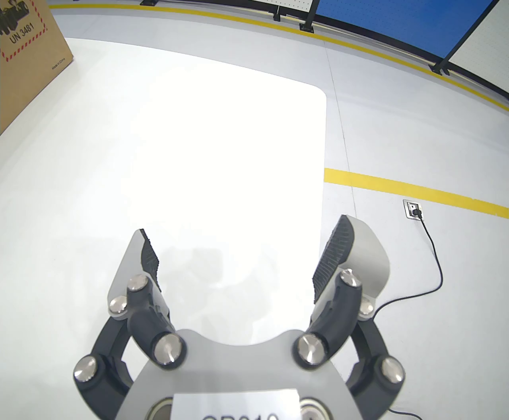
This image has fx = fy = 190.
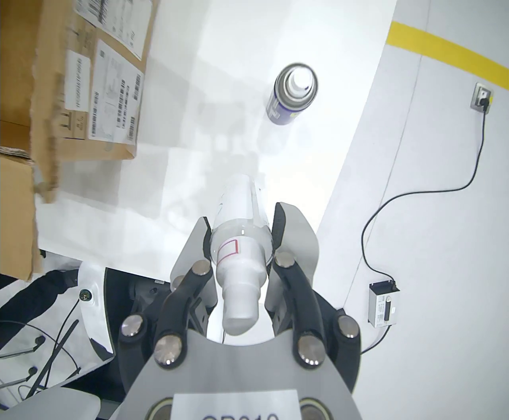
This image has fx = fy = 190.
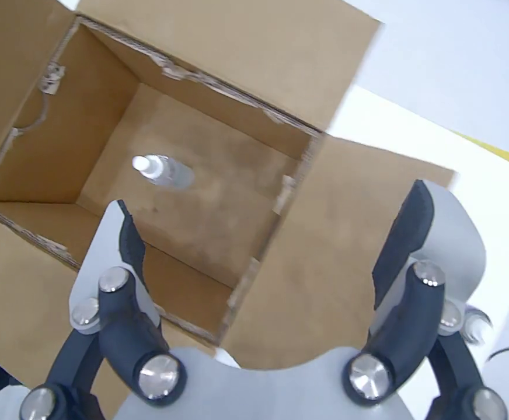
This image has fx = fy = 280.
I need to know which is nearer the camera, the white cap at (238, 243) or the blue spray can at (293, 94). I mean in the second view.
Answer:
white cap
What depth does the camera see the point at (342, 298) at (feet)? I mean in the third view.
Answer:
0.8
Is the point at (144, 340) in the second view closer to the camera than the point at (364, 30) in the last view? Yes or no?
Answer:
Yes.
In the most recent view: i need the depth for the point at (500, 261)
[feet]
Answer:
1.4
